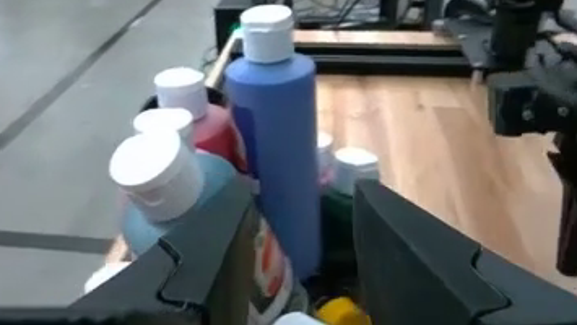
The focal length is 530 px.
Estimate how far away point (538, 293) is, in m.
0.062
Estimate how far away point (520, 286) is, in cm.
6.3
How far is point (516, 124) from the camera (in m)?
0.318
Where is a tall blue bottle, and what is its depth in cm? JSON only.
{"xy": [270, 78], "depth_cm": 27.4}
